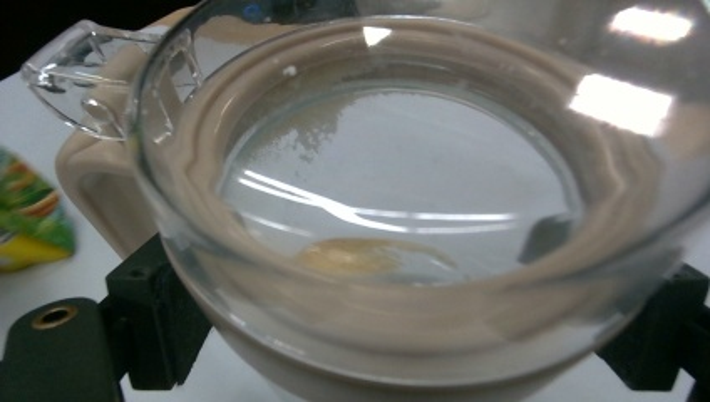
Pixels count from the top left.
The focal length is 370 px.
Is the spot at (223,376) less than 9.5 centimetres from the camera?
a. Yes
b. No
b. No
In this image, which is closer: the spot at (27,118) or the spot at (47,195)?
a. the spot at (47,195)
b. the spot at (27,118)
a. the spot at (47,195)
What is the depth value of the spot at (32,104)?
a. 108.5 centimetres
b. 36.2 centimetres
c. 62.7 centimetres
b. 36.2 centimetres
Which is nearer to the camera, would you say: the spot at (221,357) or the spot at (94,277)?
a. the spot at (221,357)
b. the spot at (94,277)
a. the spot at (221,357)
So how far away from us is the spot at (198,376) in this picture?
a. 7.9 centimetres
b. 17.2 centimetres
b. 17.2 centimetres
